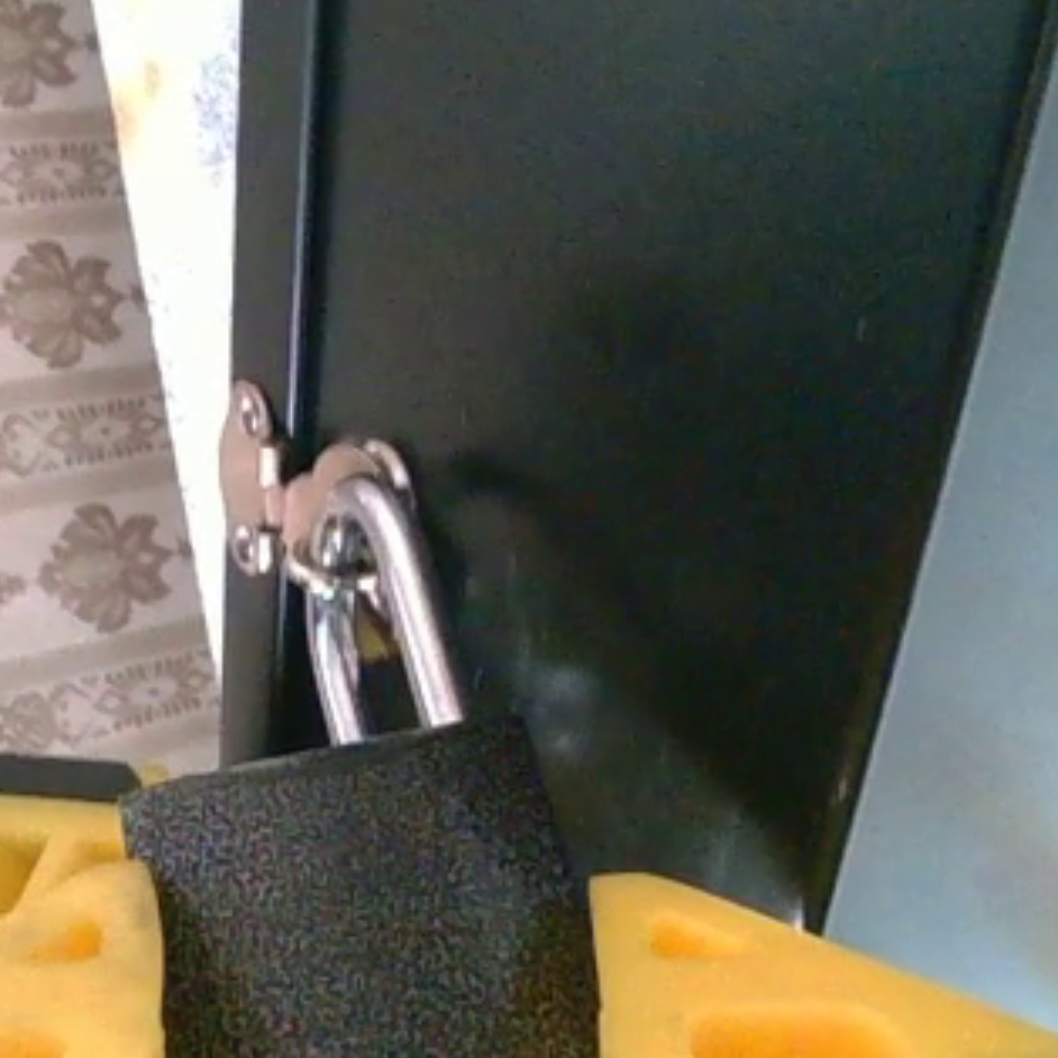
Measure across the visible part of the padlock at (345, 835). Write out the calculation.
True size ≈ 2.8 cm
Endpoints: (146, 862), (547, 808)
Apparent size = √((547 - 146)² + (862 - 808)²) = 405 px
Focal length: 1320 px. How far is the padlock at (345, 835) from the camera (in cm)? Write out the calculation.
Distance from the camera = focal length · true size / apparent size = 1320 · 2.8 / 405 = 9.1 cm
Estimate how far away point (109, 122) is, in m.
0.73
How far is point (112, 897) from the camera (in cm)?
8.5
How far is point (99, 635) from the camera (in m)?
0.69
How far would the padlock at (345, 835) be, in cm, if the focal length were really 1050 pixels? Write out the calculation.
Distance from the camera = focal length · true size / apparent size = 1050 · 2.8 / 405 = 7.3 cm
